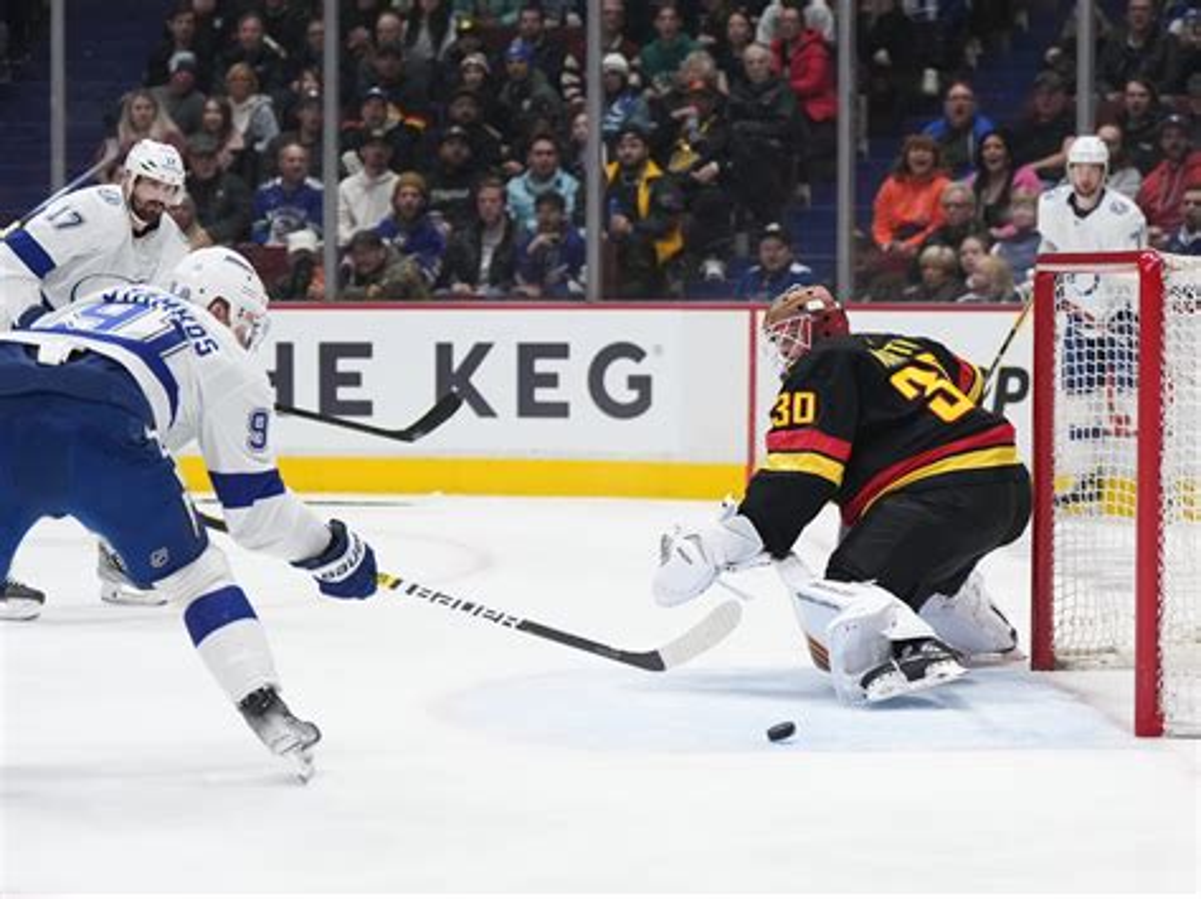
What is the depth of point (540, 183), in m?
16.655
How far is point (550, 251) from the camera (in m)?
16.422
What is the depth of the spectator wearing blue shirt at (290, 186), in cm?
1697.5
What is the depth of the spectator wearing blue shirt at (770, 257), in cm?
1608.8
